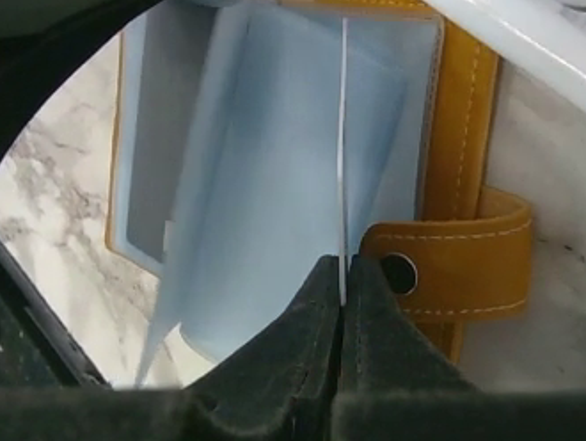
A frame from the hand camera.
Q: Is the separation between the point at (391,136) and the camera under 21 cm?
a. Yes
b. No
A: a
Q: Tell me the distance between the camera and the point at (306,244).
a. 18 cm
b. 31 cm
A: a
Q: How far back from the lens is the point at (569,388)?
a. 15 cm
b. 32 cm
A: a
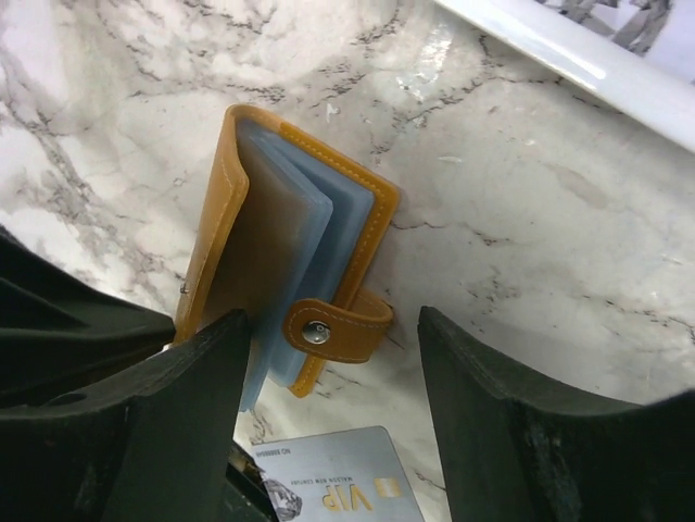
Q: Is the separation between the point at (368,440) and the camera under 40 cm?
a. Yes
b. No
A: a
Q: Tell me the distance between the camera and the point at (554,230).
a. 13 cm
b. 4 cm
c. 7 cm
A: a
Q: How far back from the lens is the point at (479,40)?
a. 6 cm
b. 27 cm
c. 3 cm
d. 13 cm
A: d
